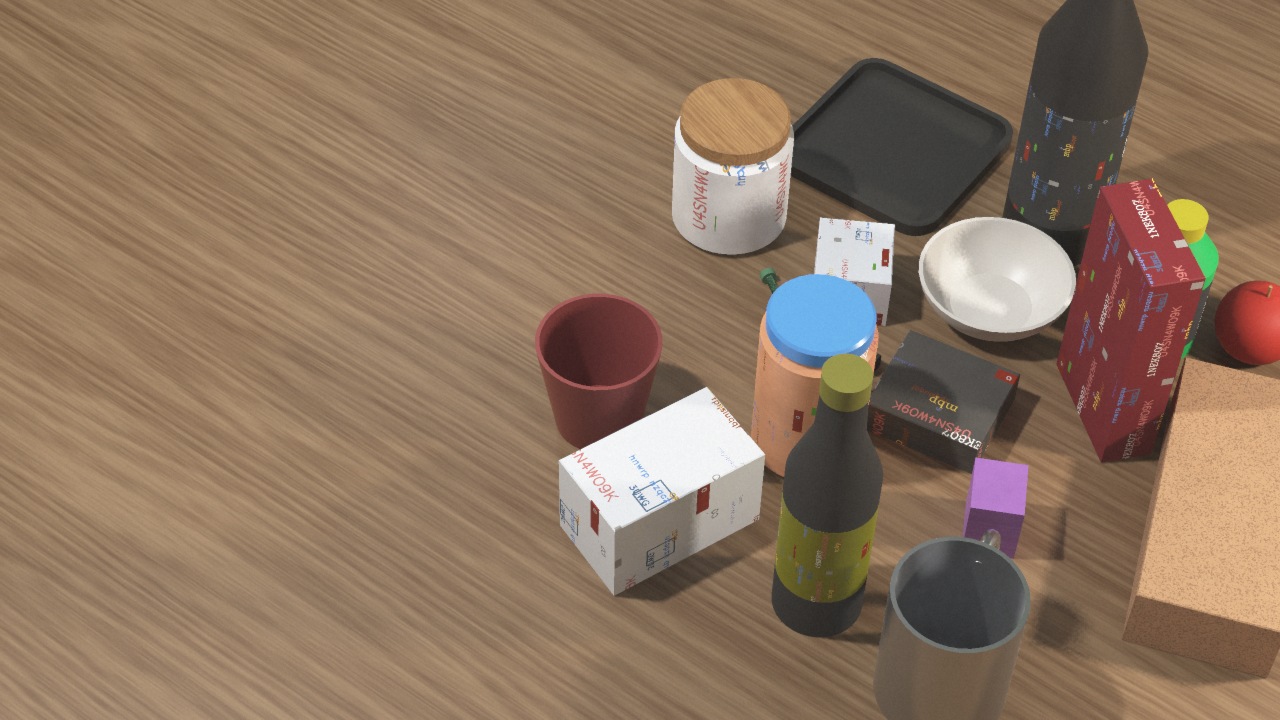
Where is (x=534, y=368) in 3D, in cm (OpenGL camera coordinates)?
(-7.5, -0.6, -158.6)

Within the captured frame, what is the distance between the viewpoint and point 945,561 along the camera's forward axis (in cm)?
138.0

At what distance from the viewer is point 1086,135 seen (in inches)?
61.13

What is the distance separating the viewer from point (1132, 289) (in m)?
1.43

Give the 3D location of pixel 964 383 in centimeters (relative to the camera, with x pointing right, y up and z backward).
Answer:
(22.6, -1.6, -154.5)

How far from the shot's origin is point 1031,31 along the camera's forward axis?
5.999 ft

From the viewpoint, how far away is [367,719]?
1.40 m

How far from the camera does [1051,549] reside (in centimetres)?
149.0

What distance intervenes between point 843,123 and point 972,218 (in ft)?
0.53

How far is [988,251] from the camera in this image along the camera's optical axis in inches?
64.84

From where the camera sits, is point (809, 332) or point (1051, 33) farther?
point (1051, 33)

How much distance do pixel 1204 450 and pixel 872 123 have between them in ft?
1.36

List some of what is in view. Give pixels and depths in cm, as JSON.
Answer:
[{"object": "box", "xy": [660, 490], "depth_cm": 142.6}, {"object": "jar", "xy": [799, 355], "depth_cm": 142.5}]

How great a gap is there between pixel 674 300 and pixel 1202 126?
0.46 m

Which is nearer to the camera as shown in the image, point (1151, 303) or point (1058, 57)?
point (1151, 303)

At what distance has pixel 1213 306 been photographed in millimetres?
1634

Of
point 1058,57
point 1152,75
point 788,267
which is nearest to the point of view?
point 1058,57

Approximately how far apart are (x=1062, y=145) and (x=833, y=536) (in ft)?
1.24
